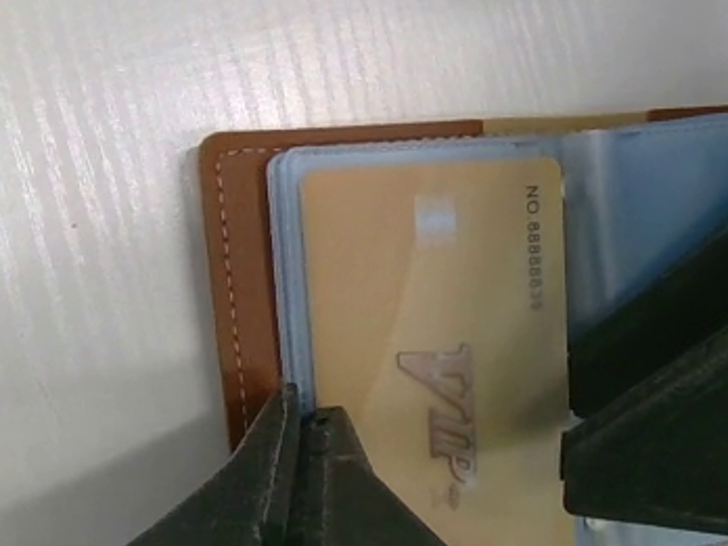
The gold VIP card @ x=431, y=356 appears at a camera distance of 6.2 inches.
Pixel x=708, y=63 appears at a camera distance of 7.7 inches.
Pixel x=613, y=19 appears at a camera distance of 7.3 inches.
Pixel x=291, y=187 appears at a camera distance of 5.9 inches.
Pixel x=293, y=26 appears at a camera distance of 6.2 inches.
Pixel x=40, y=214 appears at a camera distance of 5.5 inches.
